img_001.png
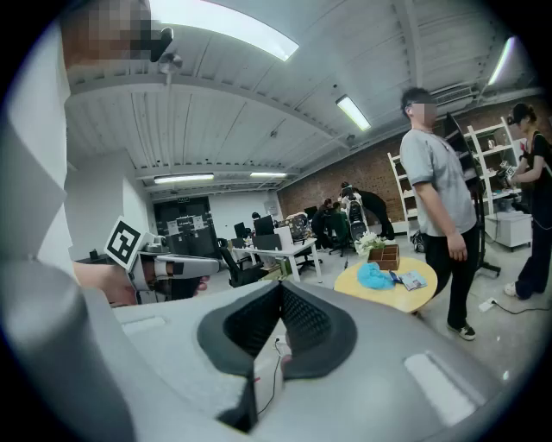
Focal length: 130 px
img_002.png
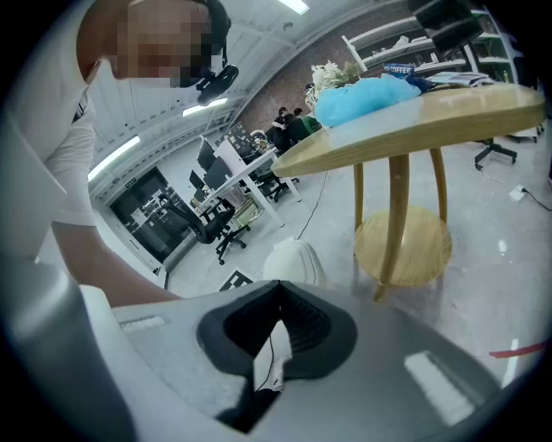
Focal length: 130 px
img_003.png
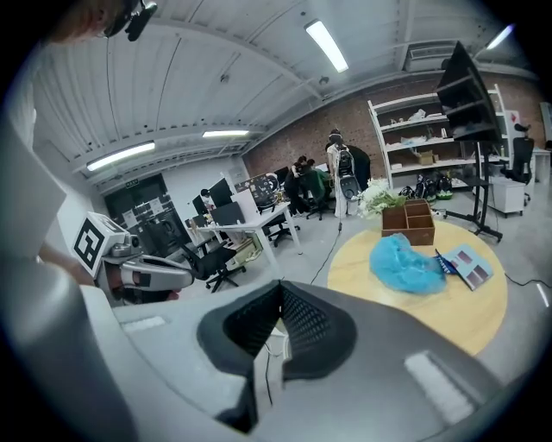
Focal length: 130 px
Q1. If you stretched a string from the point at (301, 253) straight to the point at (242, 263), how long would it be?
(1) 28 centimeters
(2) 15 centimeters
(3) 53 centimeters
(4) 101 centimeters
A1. (4)

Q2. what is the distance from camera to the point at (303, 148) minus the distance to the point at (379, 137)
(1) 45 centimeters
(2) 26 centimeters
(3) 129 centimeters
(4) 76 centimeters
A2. (3)

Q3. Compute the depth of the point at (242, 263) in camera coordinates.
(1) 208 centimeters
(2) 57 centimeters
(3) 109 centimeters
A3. (1)

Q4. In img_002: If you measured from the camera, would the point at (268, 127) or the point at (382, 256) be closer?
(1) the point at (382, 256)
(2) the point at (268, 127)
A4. (1)

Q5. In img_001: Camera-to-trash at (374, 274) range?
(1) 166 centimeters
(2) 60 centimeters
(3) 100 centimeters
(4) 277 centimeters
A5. (2)

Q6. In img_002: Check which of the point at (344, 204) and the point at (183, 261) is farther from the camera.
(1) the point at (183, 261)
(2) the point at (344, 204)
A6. (1)

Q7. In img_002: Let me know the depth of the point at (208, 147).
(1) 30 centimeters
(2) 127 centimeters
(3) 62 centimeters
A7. (2)

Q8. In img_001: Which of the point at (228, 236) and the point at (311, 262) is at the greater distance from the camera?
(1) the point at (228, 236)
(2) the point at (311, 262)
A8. (1)

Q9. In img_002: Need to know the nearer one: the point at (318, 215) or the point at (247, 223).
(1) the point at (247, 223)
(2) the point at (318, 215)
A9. (2)

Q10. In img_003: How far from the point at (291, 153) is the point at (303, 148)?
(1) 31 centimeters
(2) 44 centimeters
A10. (2)

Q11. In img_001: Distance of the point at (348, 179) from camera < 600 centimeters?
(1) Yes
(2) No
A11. (1)

